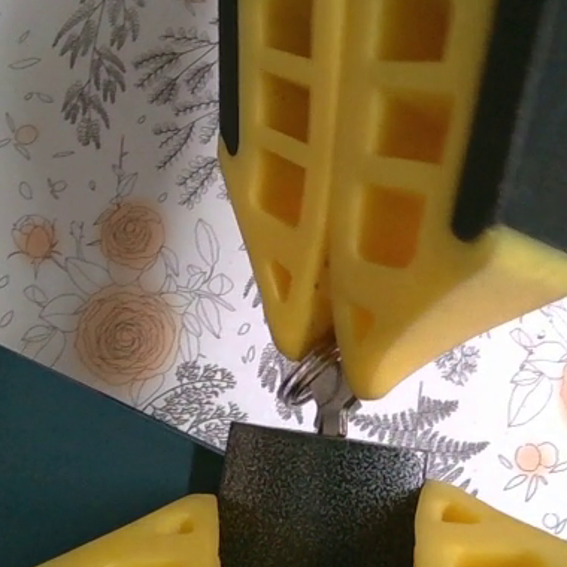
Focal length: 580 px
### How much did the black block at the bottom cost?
Can't tell from the photo.

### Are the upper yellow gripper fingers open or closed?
Closed

### How long is a straight line from the fingertips to the padlock at pixel (320, 540)? (Unit: cm)
Approx. 1 cm.

### Starting from the current fingertip position, how should the arm move in the gripper frame to reach the key at pixel (331, 406)? (Unit: cm)
0 cm right, 2 cm up, 1 cm forward.

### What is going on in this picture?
Yellow gripper fingers at the top pinch a small metal key with rings at the end of a black textured block, which sits between two more yellow fingers above a floral-patterned surface.

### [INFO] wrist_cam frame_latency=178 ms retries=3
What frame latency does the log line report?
The log line reports a frame latency of 178 ms.

